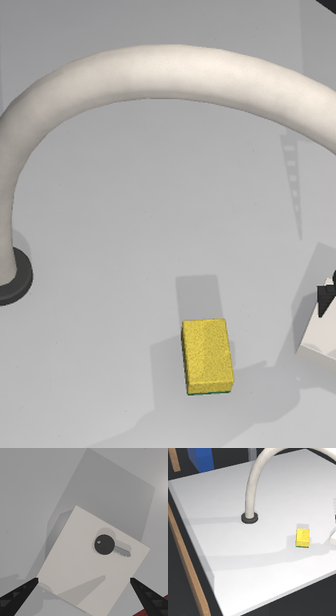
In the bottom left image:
| estimated 3D distance, the spot at 125,449 to the box seen at 89,567 | 17 cm |
| the box seen at 89,567 vs the spot at 146,585 nearer camera | the box seen at 89,567 |
| the key seen at 108,546 depth estimate | 15 cm |
| the spot at 158,570 camera depth | 19 cm |
